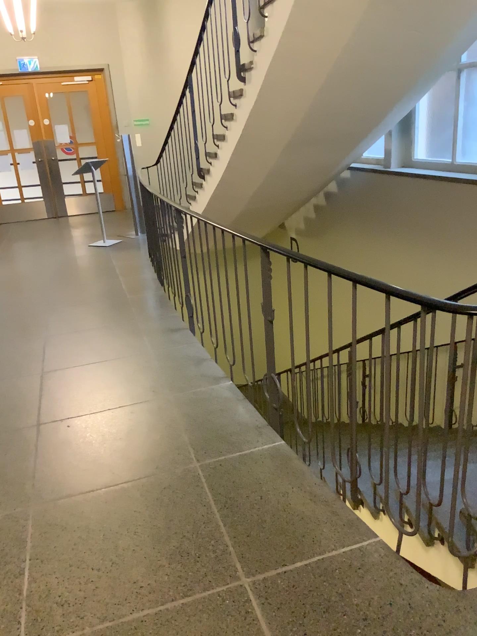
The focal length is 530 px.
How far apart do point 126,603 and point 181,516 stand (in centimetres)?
40

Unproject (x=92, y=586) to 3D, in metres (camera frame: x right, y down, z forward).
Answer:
(-0.48, 0.90, 1.73)

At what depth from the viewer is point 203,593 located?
1.67 m

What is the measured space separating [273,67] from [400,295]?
8.16 ft

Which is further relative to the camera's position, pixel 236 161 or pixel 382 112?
pixel 236 161

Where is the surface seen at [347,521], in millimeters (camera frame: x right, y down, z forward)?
(401, 765, 1914)

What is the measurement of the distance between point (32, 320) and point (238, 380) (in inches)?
87.6

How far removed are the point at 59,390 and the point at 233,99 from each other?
2711mm

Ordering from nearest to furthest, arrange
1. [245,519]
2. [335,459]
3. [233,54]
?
1. [245,519]
2. [335,459]
3. [233,54]

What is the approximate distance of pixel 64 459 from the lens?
241 centimetres

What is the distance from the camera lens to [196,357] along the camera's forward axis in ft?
11.0

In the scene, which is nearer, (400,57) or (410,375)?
(410,375)

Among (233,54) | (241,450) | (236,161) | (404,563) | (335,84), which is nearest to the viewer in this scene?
(404,563)

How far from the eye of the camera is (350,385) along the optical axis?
2207mm

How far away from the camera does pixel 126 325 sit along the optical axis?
4.05m

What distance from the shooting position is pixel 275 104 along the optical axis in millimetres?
3996

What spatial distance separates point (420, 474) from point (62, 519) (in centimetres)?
142

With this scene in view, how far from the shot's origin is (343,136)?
458cm

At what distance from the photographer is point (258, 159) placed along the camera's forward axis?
4.78m

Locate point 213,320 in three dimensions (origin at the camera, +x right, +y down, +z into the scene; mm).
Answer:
(-145, 58, 3219)

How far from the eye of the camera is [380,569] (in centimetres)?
170

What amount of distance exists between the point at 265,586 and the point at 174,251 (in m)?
2.68
